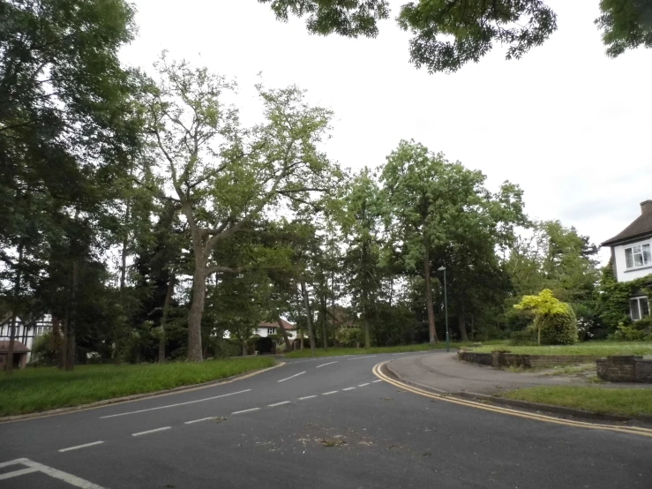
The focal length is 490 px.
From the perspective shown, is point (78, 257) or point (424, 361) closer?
point (78, 257)

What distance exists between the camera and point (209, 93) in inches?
980

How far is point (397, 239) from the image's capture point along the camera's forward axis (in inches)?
1796

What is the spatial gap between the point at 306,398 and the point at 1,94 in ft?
32.9

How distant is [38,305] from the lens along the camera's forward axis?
645 inches

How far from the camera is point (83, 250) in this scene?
16.3 meters

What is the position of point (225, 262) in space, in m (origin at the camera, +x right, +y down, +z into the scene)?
(-6.41, 1.15, 31.36)

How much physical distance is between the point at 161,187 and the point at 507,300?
32.8 metres

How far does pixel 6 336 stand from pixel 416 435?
57.8m

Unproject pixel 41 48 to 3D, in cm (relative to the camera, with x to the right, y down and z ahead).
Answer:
(-717, -493, 1241)

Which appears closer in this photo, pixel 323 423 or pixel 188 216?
pixel 323 423

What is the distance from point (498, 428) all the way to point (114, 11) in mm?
13679

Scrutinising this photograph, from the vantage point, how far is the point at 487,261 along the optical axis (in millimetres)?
47438

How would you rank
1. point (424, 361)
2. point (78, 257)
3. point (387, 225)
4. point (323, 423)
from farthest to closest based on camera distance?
point (387, 225) → point (424, 361) → point (78, 257) → point (323, 423)

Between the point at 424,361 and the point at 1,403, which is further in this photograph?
the point at 424,361

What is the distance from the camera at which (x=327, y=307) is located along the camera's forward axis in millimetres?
56656

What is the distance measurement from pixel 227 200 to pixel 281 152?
394cm

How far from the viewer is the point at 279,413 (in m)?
9.81

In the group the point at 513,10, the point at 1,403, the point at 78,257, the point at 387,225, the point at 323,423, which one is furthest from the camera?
the point at 387,225

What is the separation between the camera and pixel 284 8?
699 cm

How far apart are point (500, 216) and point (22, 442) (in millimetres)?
37787

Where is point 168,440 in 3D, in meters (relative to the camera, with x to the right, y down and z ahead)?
(-2.35, 2.94, 7.36)

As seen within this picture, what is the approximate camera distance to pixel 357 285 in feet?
163
